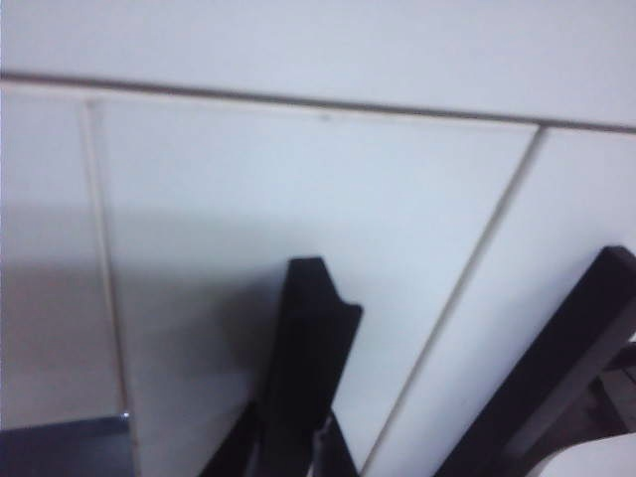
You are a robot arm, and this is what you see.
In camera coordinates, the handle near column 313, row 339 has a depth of 2.9 in.
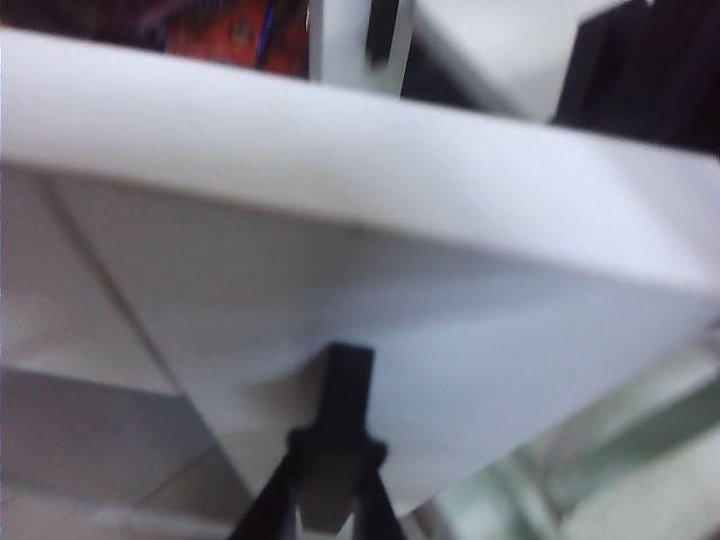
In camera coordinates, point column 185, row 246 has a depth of 2.5 in.
